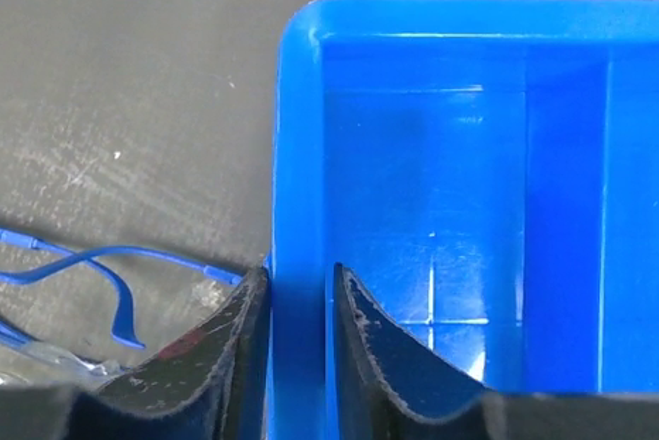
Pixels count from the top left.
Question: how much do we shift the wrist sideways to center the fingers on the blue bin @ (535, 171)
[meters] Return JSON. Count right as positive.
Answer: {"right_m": 0.086}

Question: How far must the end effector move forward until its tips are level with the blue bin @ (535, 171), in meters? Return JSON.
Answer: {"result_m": 0.063}

